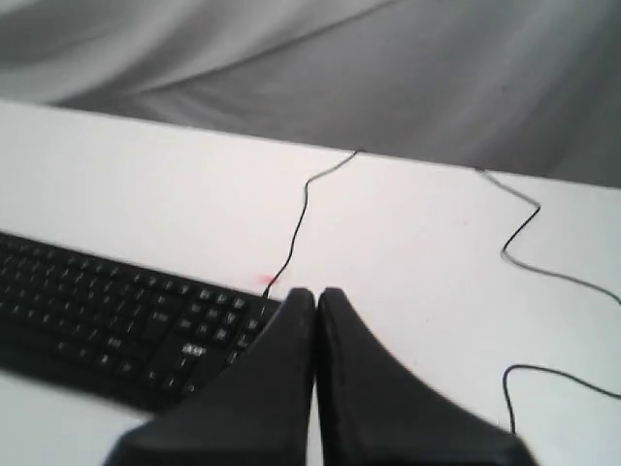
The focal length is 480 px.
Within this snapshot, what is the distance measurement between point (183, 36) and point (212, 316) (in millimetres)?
989

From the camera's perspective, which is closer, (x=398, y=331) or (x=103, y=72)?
(x=398, y=331)

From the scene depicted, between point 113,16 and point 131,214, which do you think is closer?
point 131,214

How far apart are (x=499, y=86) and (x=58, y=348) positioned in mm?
1051

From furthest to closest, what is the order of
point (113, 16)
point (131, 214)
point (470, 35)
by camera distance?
point (113, 16) → point (470, 35) → point (131, 214)

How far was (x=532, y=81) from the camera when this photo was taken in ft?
3.617

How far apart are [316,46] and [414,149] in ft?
1.229

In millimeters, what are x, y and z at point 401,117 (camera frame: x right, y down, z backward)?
(238, -248, -1244)

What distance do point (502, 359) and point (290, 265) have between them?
0.237 meters

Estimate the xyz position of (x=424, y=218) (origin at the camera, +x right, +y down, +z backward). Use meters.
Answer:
(0.145, 0.007, -0.604)

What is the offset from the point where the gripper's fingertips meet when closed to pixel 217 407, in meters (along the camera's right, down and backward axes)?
(-0.014, -0.008, 0.057)

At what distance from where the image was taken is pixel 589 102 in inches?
43.30

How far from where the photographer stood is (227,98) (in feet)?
4.398

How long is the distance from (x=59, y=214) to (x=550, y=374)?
23.63 inches

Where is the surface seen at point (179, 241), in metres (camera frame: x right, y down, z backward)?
(-0.160, 0.034, -0.587)

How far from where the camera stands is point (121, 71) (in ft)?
4.445

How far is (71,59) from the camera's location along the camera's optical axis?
4.457ft

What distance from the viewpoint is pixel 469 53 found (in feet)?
3.617

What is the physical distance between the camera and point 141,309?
1.559ft

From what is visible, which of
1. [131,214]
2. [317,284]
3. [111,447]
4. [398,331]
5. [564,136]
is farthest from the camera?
[564,136]

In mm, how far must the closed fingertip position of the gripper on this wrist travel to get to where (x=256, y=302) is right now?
368

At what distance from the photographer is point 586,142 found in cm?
115.8

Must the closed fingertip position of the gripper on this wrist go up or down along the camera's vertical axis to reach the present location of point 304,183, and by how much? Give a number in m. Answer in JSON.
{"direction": "up", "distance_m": 0.075}

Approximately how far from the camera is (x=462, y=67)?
1125 millimetres

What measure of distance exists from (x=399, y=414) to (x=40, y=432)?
44.1 cm

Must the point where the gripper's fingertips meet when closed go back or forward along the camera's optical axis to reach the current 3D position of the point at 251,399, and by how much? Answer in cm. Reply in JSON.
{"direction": "back", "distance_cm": 5.4}

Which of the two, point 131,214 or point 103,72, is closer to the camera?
point 131,214
